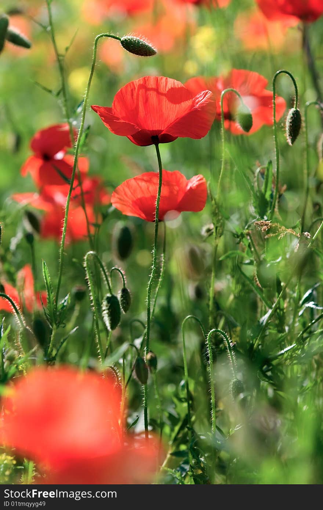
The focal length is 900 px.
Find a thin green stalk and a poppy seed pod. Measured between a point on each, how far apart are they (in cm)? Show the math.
Thin green stalk: pixel (149, 288), depth ≈ 51.3 cm
Poppy seed pod: pixel (293, 125), depth ≈ 55.8 cm
Gap in the image plane ≈ 13.4 cm
Depth gap = 55.8 − 51.3 = 4.5 cm
Distance = √(gap in the image plane² + depth gap²) = √(13.4² + 4.5²) = 14.1 cm
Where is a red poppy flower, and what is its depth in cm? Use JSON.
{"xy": [158, 112], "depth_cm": 51.0}
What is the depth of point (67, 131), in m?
0.635
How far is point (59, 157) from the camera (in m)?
0.662
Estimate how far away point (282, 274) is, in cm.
55.1
